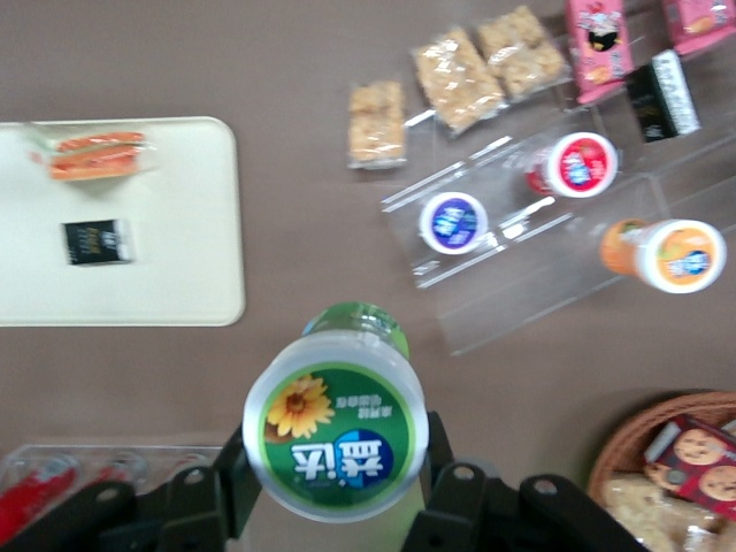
> From the camera's point of view, is the point at (369, 512) or the point at (665, 427) farther away?
[a] the point at (369, 512) [b] the point at (665, 427)
[b]
> From the camera's point of view, is the point at (112, 38) or the point at (207, 500) farther away?
[a] the point at (112, 38) [b] the point at (207, 500)
[a]
> From the camera's point of view, is the point at (369, 419) or the point at (139, 94) farther away?
[a] the point at (139, 94) [b] the point at (369, 419)
[a]
> the point at (146, 397) further than 91 cm from cam
[a] Yes [b] No
[b]
> I want to know how far the point at (369, 512) is from the point at (139, 94).
[a] 28.3 cm [b] 59.8 cm
[b]
> Now find how far the point at (207, 500) is from the point at (369, 419).
[a] 4.6 cm [b] 2.7 cm
[a]
